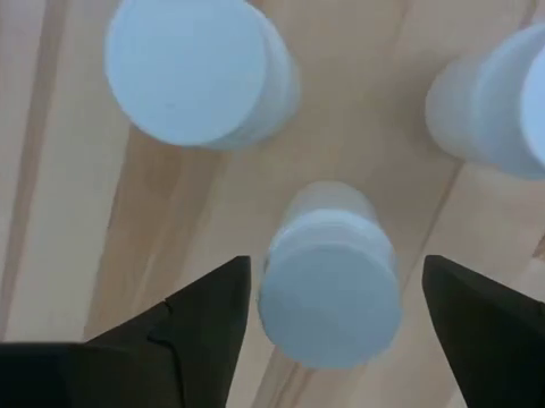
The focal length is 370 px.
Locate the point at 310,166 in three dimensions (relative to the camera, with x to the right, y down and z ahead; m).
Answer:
(0.016, -0.016, 0.152)

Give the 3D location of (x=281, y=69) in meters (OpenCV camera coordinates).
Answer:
(0.002, -0.034, 0.095)

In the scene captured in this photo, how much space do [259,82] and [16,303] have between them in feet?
0.585

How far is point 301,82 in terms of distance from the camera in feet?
0.474

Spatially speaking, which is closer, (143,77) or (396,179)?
(143,77)

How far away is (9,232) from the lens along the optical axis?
179 millimetres

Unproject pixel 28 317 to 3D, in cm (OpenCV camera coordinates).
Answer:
(-11.9, 5.6, 18.9)

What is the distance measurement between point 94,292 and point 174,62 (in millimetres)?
138

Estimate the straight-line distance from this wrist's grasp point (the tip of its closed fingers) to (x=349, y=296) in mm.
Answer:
21

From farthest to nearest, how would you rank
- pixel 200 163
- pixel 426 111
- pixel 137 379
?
pixel 200 163
pixel 426 111
pixel 137 379

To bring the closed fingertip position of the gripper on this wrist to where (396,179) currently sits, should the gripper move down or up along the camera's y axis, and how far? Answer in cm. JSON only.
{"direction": "up", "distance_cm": 2.9}

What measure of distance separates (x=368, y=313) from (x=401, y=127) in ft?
0.276

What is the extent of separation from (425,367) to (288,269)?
11.9cm

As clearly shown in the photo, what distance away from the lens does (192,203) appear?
0.163 m

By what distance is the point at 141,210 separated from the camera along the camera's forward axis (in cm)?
16.7

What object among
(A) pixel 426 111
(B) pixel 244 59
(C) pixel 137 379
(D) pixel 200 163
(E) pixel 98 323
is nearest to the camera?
(C) pixel 137 379

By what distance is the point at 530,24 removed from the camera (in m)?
0.128

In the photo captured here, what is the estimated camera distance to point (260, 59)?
7.9 cm

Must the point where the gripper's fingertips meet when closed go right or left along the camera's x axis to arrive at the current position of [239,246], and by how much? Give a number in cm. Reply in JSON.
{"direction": "left", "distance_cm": 3.4}

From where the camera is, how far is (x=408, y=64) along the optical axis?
137 millimetres

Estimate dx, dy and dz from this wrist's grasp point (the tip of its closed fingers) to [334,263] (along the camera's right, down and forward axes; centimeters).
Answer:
(-0.5, -0.5, -2.1)

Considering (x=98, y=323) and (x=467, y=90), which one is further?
(x=98, y=323)

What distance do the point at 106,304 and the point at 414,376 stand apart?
150 mm

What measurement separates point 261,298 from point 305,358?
20 mm

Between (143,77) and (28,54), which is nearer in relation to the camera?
(143,77)

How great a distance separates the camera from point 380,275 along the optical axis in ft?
0.283

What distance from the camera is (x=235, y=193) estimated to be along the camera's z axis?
159 mm
